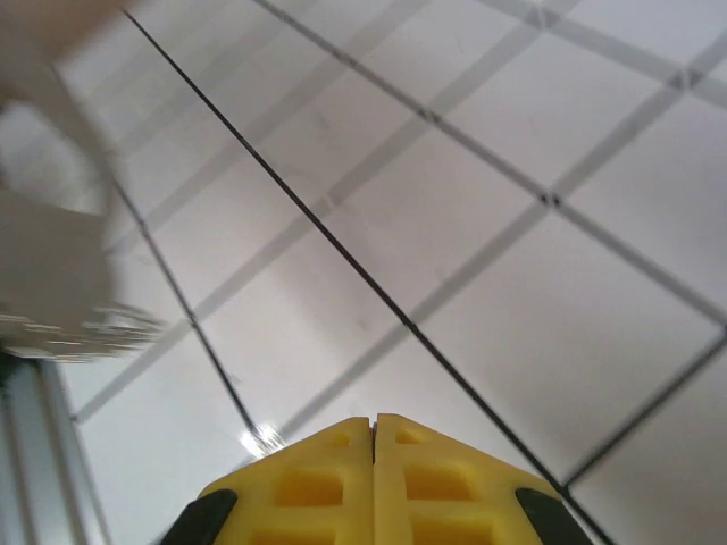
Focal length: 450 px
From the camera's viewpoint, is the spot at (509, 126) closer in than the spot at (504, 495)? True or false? false
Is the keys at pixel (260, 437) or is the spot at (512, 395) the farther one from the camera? the keys at pixel (260, 437)
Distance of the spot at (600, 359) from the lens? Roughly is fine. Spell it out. twenty centimetres
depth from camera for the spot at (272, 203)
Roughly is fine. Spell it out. thirty centimetres
